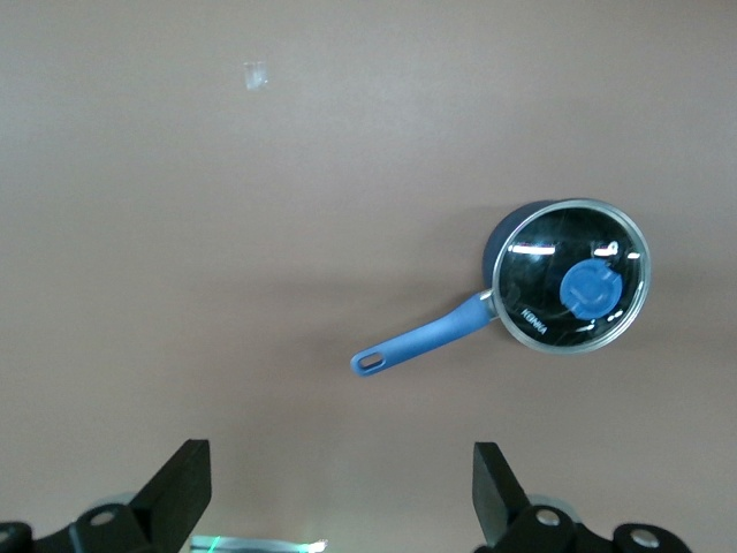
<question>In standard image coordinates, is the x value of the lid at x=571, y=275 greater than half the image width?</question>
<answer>Yes</answer>
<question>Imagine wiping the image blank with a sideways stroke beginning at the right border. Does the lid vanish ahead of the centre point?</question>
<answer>Yes</answer>
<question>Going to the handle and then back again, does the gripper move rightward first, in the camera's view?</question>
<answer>Yes</answer>
